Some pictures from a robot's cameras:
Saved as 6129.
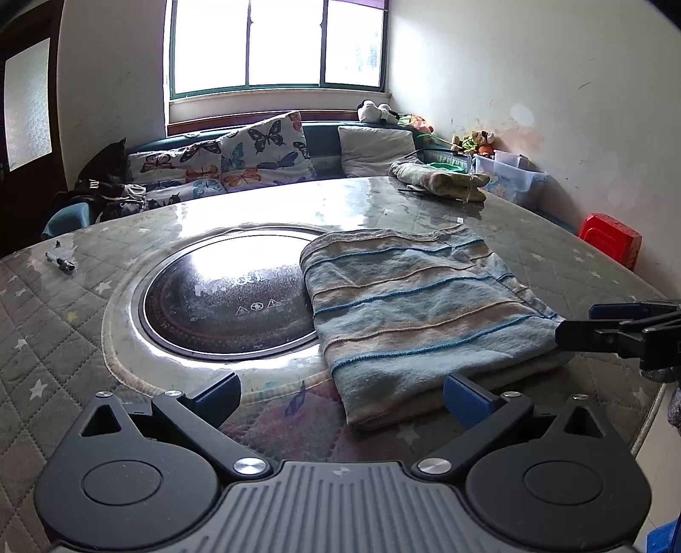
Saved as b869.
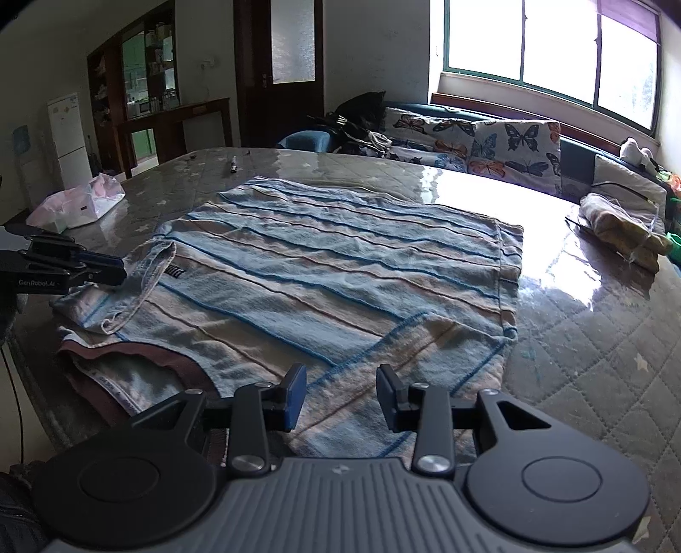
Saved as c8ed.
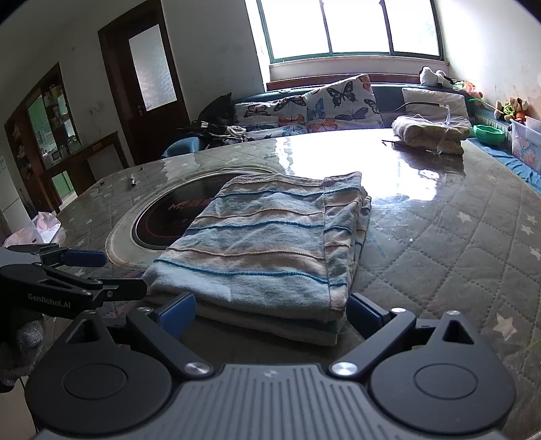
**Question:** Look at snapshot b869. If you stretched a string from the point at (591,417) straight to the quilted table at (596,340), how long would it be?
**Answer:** ~0.09 m

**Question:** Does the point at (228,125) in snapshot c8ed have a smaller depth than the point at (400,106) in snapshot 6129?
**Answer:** yes

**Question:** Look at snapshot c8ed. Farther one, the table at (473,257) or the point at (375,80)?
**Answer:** the point at (375,80)

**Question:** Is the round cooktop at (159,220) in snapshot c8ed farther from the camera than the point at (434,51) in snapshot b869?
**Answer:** no

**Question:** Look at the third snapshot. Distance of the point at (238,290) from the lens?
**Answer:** ~0.19 m

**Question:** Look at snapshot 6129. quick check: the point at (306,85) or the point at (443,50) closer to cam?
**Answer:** the point at (443,50)

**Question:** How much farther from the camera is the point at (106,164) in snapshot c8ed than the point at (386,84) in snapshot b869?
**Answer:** 0.72 m

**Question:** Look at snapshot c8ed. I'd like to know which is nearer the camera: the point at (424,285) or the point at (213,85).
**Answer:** the point at (424,285)

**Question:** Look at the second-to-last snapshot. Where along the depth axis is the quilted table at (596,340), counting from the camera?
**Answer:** ~0.21 m

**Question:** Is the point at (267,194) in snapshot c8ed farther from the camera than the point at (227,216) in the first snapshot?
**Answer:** no

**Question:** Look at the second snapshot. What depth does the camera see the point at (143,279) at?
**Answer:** ~0.26 m

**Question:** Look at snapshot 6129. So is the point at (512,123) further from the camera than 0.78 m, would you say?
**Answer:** yes

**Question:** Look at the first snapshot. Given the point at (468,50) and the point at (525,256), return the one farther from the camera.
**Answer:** the point at (468,50)

